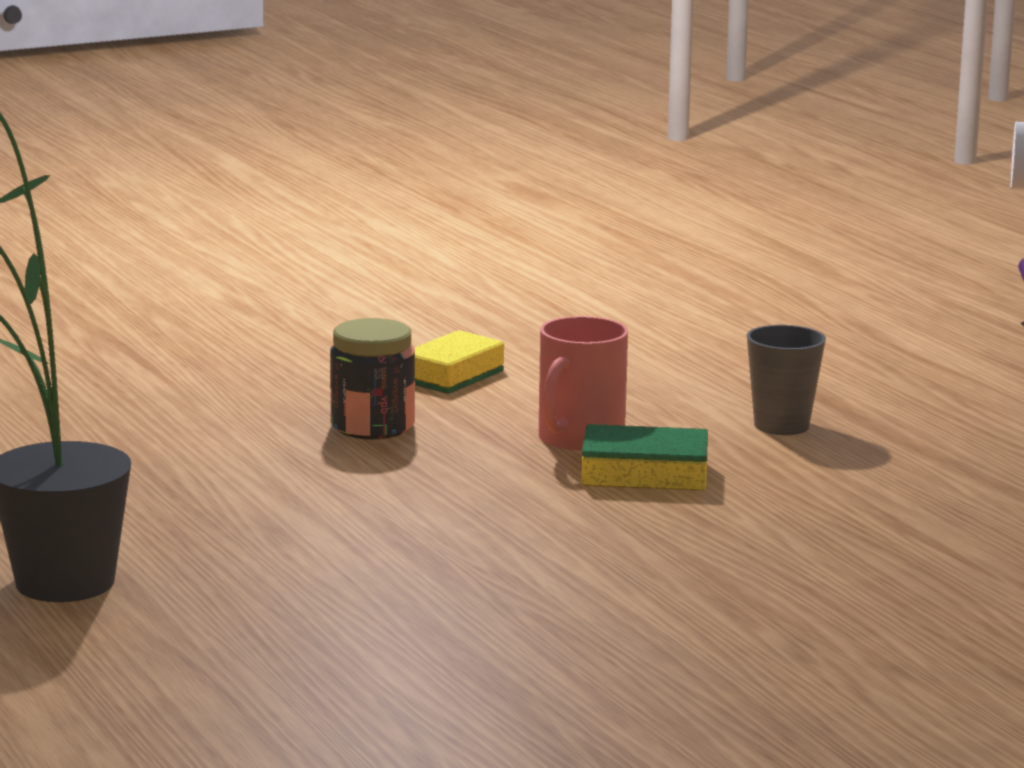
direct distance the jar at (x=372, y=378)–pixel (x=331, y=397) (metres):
0.06
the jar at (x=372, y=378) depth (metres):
2.40
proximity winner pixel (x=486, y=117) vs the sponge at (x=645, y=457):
sponge at (x=645, y=457)
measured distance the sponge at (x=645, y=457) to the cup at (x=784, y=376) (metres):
0.19
